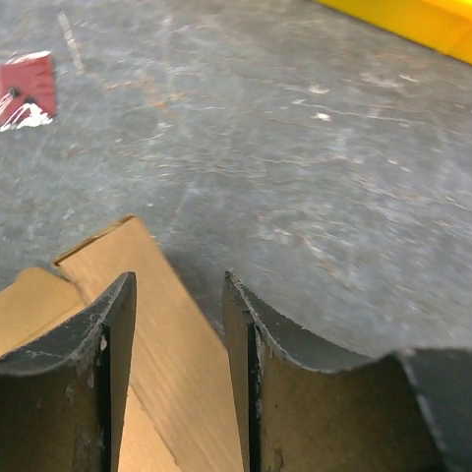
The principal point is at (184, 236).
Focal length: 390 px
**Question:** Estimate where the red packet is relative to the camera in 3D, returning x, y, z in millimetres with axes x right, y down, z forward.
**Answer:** (-150, -131, 338)

